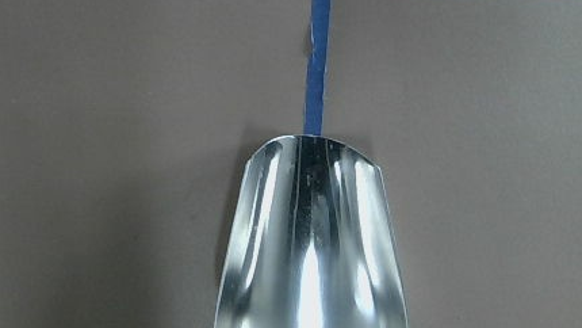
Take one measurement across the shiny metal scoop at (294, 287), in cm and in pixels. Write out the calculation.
True size ≈ 9.3 cm
Opposite edges: (219, 287), (402, 287)
Size in pixels = 402 − 219 = 183 px
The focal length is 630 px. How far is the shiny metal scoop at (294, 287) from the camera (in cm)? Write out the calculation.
Distance from the camera = focal length × true size ÷ size in pixels = 630 × 9.3 ÷ 183 = 32.0 cm
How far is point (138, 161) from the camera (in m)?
0.339
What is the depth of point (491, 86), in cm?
33.5
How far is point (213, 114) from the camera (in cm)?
33.7
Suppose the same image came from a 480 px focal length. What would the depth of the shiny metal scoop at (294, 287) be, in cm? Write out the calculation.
Distance from the camera = focal length × true size ÷ size in pixels = 480 × 9.3 ÷ 183 = 24.4 cm
